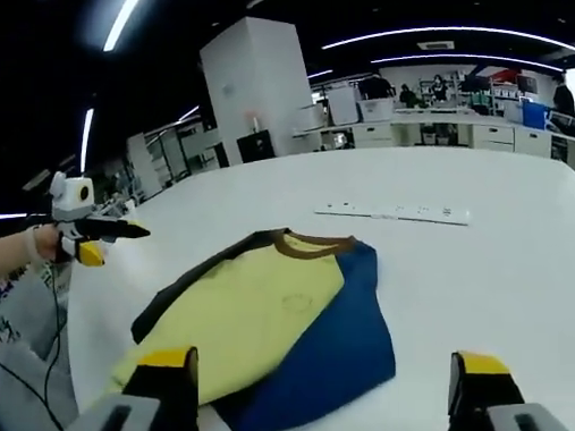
Question: Check if the strip located at (398, 212) is closer to camera than the shirt located at (268, 313).
Answer: no

Question: Which one is more distant from the lens: point (319, 366) or the white pillar located at (256, 86)?
Answer: the white pillar located at (256, 86)

Question: Tell me the distance from the camera to point (146, 131). [centimetres] Round it.
Answer: about 486 cm

